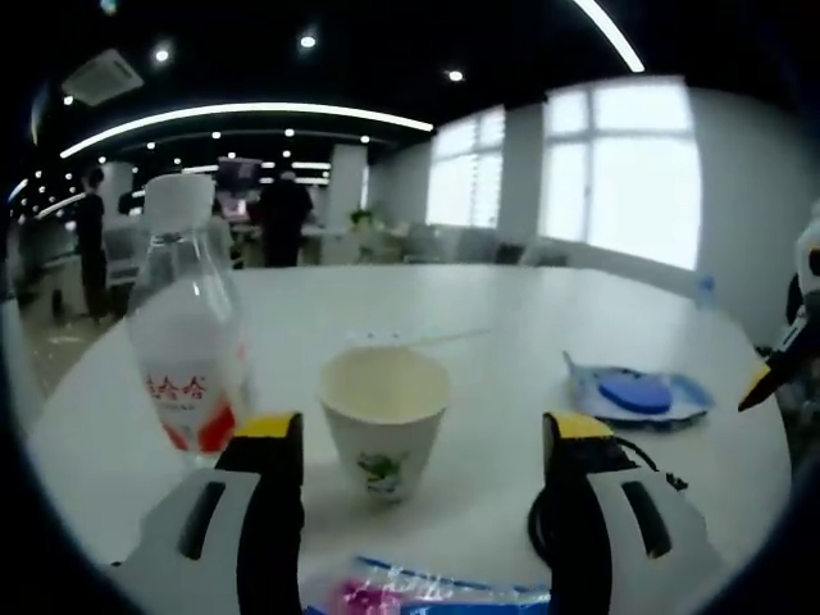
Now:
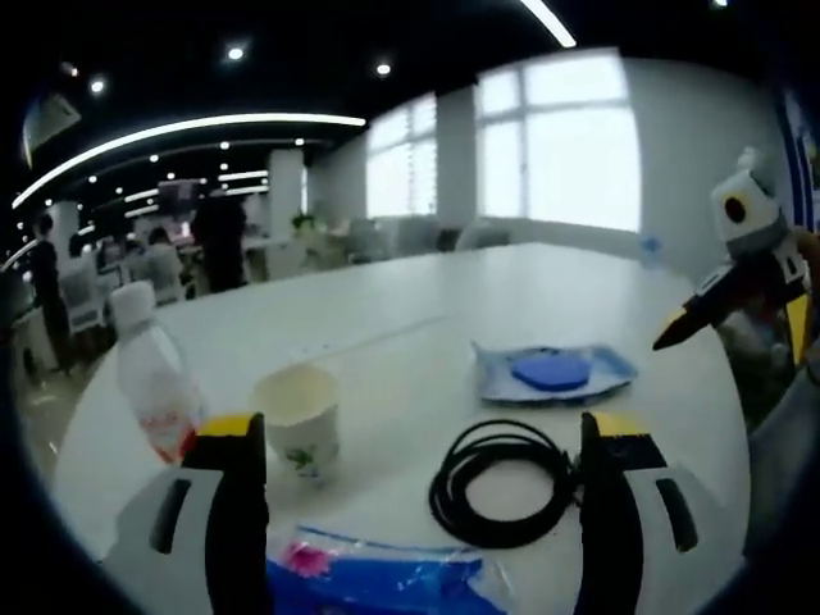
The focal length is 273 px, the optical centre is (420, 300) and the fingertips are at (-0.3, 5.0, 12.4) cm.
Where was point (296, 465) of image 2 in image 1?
[369, 477]
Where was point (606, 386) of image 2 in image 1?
[687, 413]
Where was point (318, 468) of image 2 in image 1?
[399, 482]
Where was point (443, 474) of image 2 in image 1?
[551, 495]
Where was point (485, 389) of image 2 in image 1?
[580, 404]
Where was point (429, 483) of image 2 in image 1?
[528, 505]
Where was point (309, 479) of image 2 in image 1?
[381, 494]
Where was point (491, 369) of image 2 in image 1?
[583, 384]
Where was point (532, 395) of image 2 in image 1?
[624, 414]
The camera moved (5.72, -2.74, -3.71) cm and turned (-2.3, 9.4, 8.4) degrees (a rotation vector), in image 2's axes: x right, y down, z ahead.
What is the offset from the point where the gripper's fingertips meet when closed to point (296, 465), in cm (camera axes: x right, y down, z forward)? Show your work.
Match in image 1: (369, 477)
Lens distortion: too large to triangulate
Estimated depth: about 15.4 cm
Right of the camera: about -8.9 cm
Down from the camera: about 11.8 cm
Offset = (right, down, depth) - fingertips = (-8.9, 11.8, 15.4) - (-0.3, 5.0, 12.4) = (-8.6, 6.8, 3.0) cm
Between the fingers? no
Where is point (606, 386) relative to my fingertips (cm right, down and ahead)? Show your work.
Match in image 1: (687, 413)
Lens distortion: too large to triangulate
Estimated depth: about 25.2 cm
Right of the camera: about 21.7 cm
Down from the camera: about 10.0 cm
Offset = (right, down, depth) - fingertips = (21.7, 10.0, 25.2) - (-0.3, 5.0, 12.4) = (22.0, 5.0, 12.8) cm
Between the fingers? no
